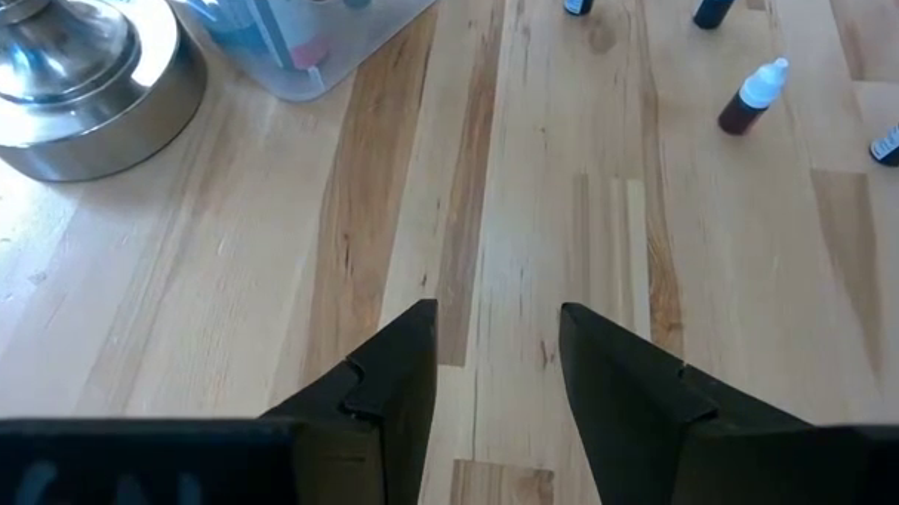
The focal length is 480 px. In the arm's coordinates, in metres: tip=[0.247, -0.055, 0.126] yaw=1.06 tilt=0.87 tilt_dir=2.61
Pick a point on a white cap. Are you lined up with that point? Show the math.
White cap: pixel (762, 89)
Where the gripper would land if lowered straight down: (480, 423)
Gap right in the picture ~ 0.151 m
Gap up in the picture ~ 0.159 m
Picture right, in the arm's axes = (cos(yaw), sin(yaw)) = (cos(1.06), sin(1.06)) = (0.489, 0.872)
Picture up, in the arm's axes = (-sin(yaw), cos(yaw)) = (-0.872, 0.489)
Move = gap right * picture right + gap up * picture up = 0.151 * (0.489, 0.872) + 0.159 * (-0.872, 0.489) = (-0.065, 0.209) m
Goal = tip + move = (0.247, -0.055) + (-0.065, 0.209) = (0.182, 0.154) m
Distance to move = sqrt((-0.065)**2 + 0.209**2) = 0.219 m
Lined up (within 0.02 m)? 0.219 >= 0.02, so no
